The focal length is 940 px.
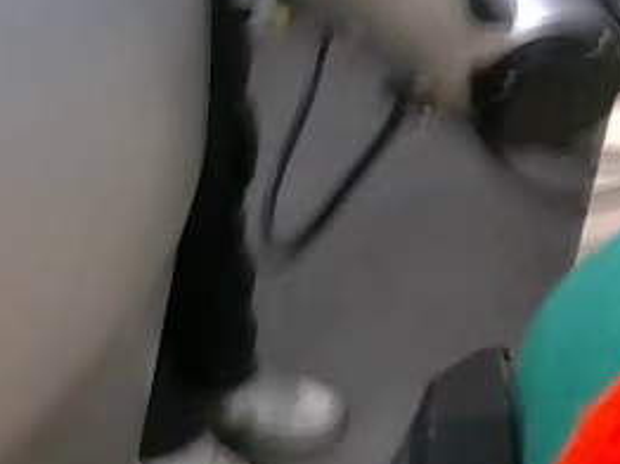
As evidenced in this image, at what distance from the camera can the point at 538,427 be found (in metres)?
0.072

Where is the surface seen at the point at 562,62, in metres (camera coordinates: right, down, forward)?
(0.089, -0.060, 0.326)

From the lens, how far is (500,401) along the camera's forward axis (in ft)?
0.253

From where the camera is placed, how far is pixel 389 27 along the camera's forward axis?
0.327 m

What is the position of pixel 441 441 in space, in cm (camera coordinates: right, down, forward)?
(1.1, 1.7, 7.4)

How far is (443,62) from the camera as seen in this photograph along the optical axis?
0.333 meters

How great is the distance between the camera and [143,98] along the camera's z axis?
0.202m

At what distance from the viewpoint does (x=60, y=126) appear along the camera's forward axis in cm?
18.0

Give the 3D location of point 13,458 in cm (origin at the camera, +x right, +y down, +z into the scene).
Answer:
(-5.6, 4.3, 18.6)

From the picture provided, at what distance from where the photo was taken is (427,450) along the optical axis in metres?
0.075

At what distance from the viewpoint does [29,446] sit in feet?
0.621

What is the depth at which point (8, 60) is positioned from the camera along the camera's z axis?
0.168 meters
